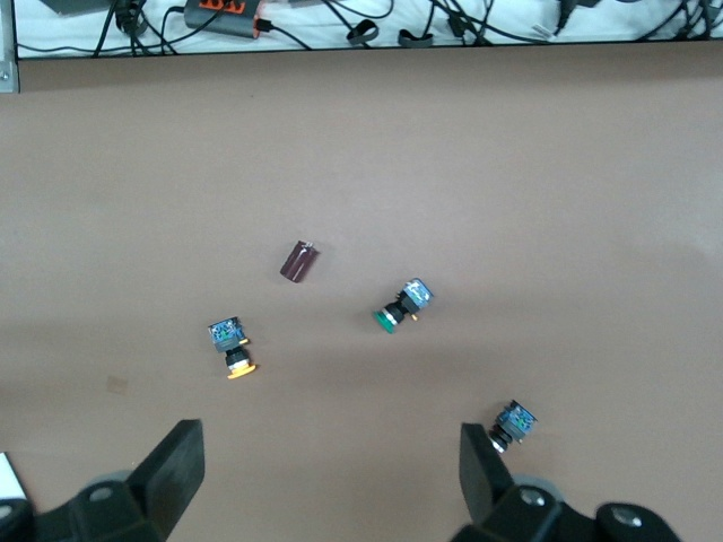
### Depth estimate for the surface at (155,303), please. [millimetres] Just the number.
612

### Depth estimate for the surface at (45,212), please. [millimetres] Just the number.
611

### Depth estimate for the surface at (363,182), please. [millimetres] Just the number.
594

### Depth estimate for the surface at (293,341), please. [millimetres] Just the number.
609

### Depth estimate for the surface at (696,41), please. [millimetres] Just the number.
573

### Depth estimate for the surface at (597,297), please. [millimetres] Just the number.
593

